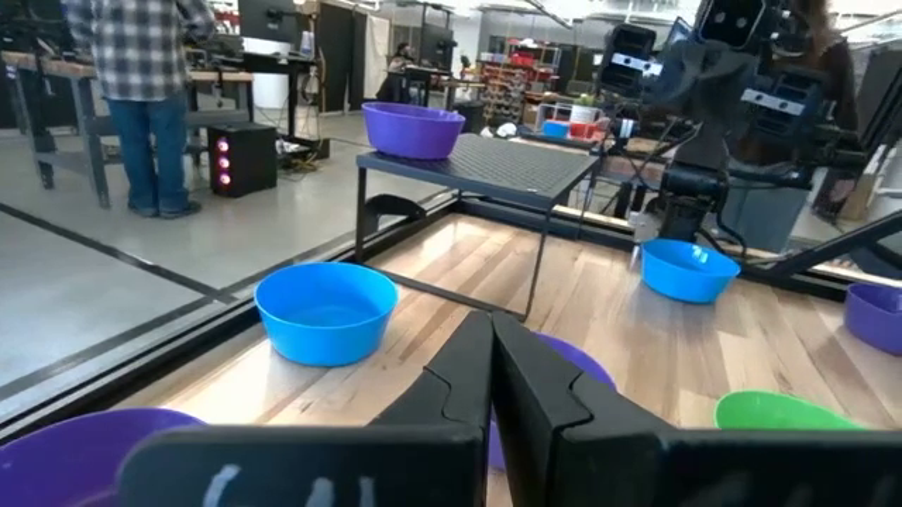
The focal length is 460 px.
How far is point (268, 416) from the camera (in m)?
0.307
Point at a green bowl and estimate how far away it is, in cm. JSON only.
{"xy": [750, 409], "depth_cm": 31.8}
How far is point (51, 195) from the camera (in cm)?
253.9
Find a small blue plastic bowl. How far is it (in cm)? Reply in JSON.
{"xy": [691, 272], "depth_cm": 52.9}
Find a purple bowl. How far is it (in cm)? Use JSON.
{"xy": [412, 131], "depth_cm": 47.3}
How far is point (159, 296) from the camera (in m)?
1.796
